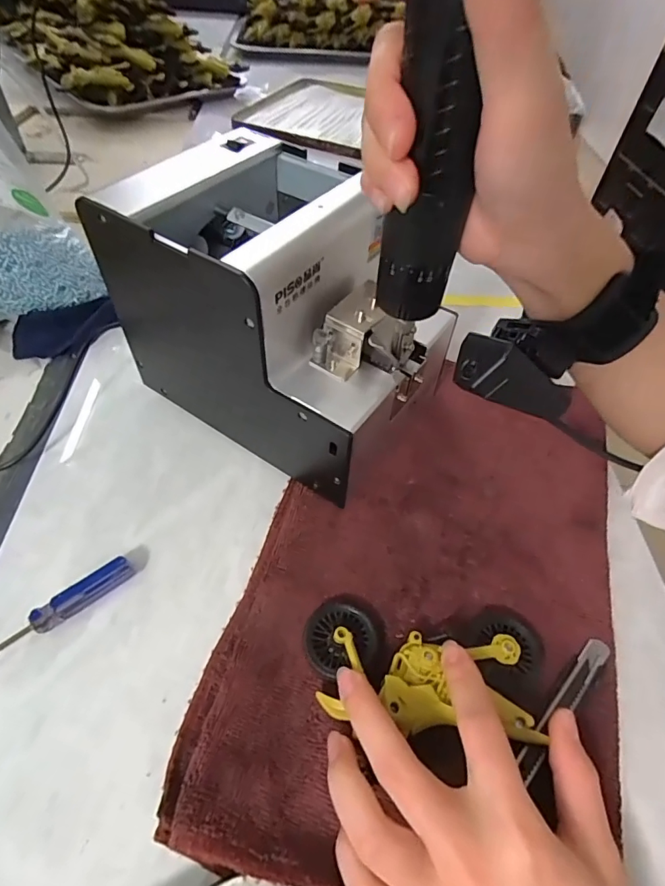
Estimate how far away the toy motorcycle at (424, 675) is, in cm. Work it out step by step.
Endpoints: (315, 693), (547, 744)
Physical size: about 12.0 cm
Size in pixels = sqrt((547 - 315)^2 + (744 - 693)^2) = 238 px
Focal length: about 470 px
Depth = focal length * physical size / size in pixels = 470 * 12.0 / 238 = 23.7 cm
